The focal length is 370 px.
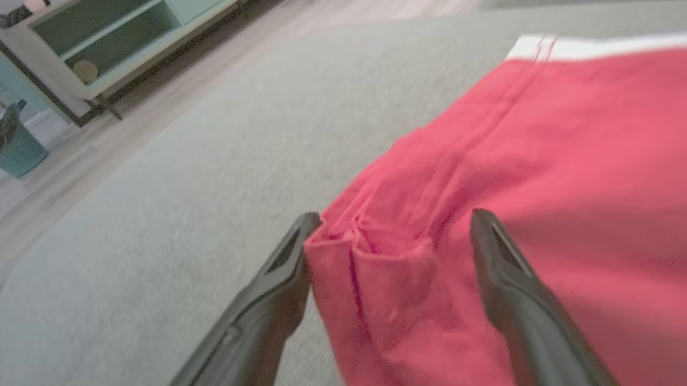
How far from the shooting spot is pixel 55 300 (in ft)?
0.957

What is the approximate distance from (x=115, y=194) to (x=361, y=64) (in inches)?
10.07

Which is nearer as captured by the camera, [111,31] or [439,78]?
[439,78]

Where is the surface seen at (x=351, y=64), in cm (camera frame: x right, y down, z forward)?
(0.7, -11.7, 34.0)

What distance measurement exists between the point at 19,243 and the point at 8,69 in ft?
3.206

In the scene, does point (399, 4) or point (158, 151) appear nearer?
point (158, 151)

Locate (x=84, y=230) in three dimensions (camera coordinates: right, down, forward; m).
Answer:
(-0.223, 0.033, 0.346)

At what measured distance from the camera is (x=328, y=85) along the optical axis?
0.326 metres

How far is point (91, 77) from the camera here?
184.6 cm

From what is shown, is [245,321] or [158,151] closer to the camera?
[245,321]

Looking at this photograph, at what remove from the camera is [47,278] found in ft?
1.053

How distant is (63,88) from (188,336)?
2.250m

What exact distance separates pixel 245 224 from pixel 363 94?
0.422 ft

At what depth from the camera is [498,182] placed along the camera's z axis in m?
0.112

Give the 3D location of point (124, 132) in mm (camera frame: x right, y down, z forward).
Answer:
(-953, -265, 1738)

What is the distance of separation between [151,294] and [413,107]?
0.198 metres

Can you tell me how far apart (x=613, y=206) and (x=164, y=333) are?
216mm

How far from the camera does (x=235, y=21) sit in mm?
2383

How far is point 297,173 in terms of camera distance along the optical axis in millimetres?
245

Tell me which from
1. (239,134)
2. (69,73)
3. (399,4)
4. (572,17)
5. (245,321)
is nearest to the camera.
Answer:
(245,321)

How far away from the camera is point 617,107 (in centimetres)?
10.9

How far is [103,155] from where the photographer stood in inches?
64.76

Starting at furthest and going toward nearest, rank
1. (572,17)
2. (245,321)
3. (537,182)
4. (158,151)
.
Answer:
(158,151) > (572,17) > (537,182) > (245,321)
